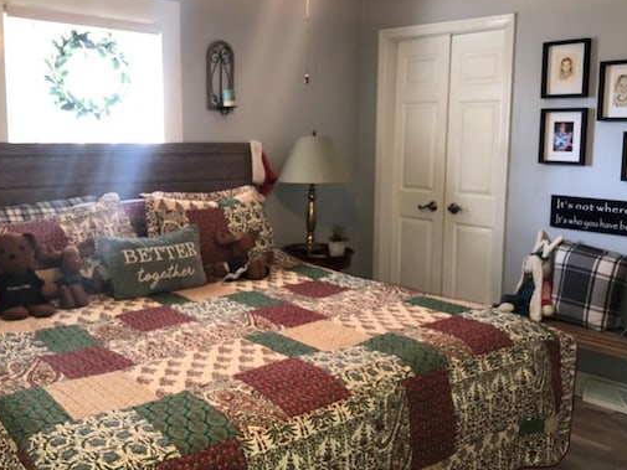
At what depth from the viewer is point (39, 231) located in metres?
2.79

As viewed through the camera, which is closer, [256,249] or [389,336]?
[389,336]

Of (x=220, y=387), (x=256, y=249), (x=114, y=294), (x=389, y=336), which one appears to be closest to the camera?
(x=220, y=387)

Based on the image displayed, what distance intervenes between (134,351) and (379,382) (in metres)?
0.82

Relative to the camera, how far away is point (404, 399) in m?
2.02

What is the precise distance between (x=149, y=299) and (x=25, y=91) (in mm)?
1298

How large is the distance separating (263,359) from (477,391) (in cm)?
74

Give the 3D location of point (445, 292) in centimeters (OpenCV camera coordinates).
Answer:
(89, 39, 442)

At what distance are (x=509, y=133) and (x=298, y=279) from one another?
161 centimetres

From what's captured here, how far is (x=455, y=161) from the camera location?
13.9 ft

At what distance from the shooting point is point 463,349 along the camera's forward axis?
226cm

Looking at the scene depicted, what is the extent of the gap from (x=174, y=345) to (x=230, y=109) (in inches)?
80.2

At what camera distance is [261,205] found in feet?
11.8

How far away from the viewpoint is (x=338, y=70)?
14.9 ft

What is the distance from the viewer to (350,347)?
2222 millimetres

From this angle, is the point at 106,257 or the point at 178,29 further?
the point at 178,29

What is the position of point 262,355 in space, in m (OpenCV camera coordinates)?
(-0.17, 0.39, 2.15)

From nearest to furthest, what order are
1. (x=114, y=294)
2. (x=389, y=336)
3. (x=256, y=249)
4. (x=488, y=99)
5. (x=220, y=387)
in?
(x=220, y=387)
(x=389, y=336)
(x=114, y=294)
(x=256, y=249)
(x=488, y=99)

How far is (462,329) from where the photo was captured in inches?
95.1

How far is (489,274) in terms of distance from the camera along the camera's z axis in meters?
4.10

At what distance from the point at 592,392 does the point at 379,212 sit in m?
1.84

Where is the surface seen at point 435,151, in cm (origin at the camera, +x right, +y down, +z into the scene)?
(82, -56, 436)
